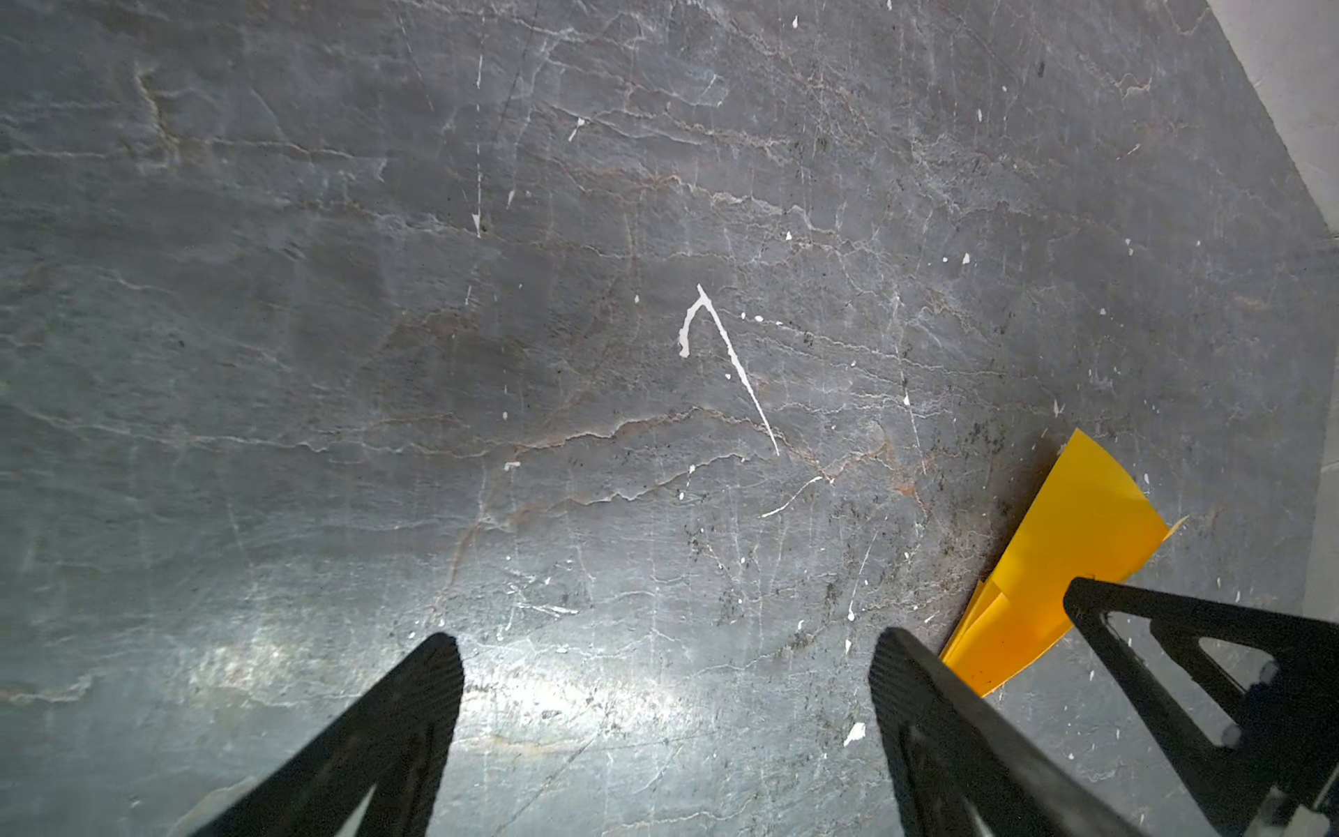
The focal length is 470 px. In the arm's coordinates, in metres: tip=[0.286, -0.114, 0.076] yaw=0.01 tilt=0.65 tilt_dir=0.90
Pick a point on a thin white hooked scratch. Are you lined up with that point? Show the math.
Thin white hooked scratch: pixel (704, 300)
Spot straight below the gripper: (576, 567)
Offset right in the picture ≈ 0.046 m
Offset up in the picture ≈ 0.085 m
Picture right, in the arm's axes = (cos(yaw), sin(yaw)) = (cos(0.01), sin(0.01)) = (1.000, 0.010)
Picture up, in the arm's axes = (-sin(yaw), cos(yaw)) = (-0.010, 1.000)
Move = offset right × picture right + offset up × picture up = 0.046 × (1.000, 0.010) + 0.085 × (-0.010, 1.000) = (0.045, 0.085) m
Target = tip + move = (0.286, -0.114) + (0.045, 0.085) = (0.331, -0.029) m
Length of the move = √(0.045² + 0.085²) = 0.096 m
Lined up (within 0.02 m)? 0.096 ≥ 0.02, so no
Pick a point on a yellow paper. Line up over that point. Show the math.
Yellow paper: pixel (1095, 530)
Spot straight below the gripper: (576, 567)
Offset right in the picture ≈ 0.275 m
Offset up in the picture ≈ -0.014 m (measured in the arm's xy plane; from this camera angle, the point appears above the landing spot)
Picture right, in the arm's axes = (cos(yaw), sin(yaw)) = (cos(0.01), sin(0.01)) = (1.000, 0.010)
Picture up, in the arm's axes = (-sin(yaw), cos(yaw)) = (-0.010, 1.000)
Move = offset right × picture right + offset up × picture up = 0.275 × (1.000, 0.010) + (-0.014) × (-0.010, 1.000) = (0.275, -0.011) m
Target = tip + move = (0.286, -0.114) + (0.275, -0.011) = (0.561, -0.125) m
Length of the move = √(0.275² + (-0.011)²) = 0.275 m
Already lined up (within 0.02 m)? 0.275 ≥ 0.02, so no
